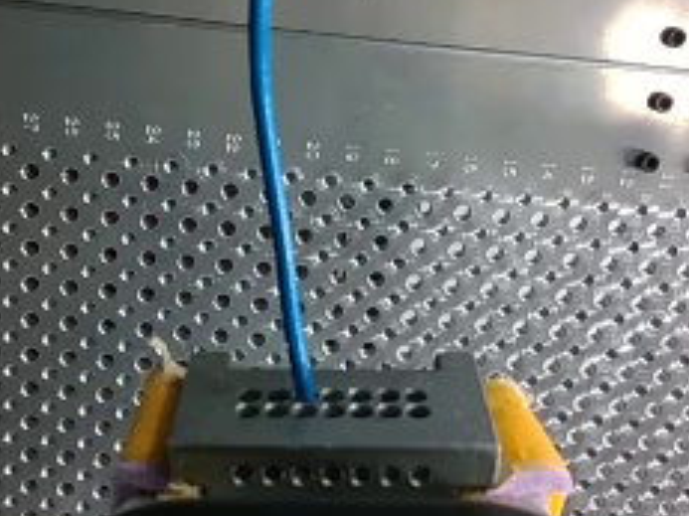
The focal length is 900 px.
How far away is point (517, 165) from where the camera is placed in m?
0.454

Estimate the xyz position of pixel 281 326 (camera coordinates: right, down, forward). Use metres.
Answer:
(-0.034, 0.037, 0.480)

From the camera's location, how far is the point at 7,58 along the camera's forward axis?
0.430m

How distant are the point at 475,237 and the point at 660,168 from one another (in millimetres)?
97

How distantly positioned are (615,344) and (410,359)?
11.0 centimetres

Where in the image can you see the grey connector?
(335,425)

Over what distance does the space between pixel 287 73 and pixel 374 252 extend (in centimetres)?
10.1

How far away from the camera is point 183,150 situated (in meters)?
0.447

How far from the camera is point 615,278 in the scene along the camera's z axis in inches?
18.65

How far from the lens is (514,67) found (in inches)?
17.30

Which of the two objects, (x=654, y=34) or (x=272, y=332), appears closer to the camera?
(x=654, y=34)

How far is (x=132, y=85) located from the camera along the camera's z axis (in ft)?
1.431

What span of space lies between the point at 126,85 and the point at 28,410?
0.611ft

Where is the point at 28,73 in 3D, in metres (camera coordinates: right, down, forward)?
(-0.153, -0.089, 0.433)

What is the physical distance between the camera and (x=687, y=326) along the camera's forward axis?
48.4cm

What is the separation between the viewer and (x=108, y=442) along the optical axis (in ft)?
1.616

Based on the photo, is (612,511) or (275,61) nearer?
(275,61)

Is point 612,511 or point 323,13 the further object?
point 612,511
